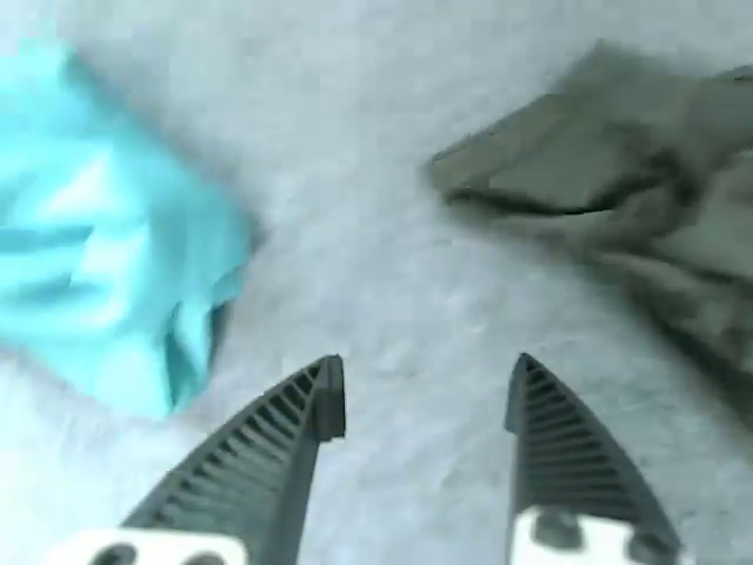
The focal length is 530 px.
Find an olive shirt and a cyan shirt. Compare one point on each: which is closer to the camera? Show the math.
Olive shirt: pixel (612, 178), depth ≈ 26.3 cm
Cyan shirt: pixel (105, 236), depth ≈ 22.0 cm
Depths: 22.0 < 26.3
Answer: cyan shirt
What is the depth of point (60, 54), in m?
0.218
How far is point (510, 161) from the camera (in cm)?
26.5
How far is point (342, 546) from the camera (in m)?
0.275
